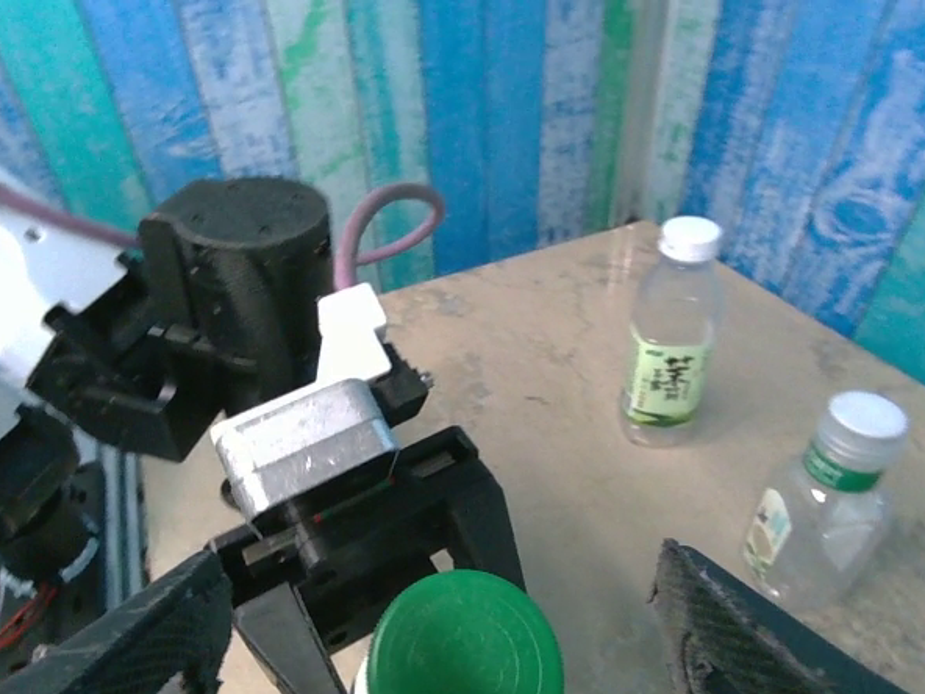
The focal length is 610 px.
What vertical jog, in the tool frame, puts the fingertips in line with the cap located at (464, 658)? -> Move 1.2 in down.
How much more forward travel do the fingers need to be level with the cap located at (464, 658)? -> I'd say 0.4 in.
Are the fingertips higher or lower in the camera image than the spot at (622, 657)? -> The fingertips are higher in the camera image.
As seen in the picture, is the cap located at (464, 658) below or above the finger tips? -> In the picture, the cap located at (464, 658) is below the finger tips.
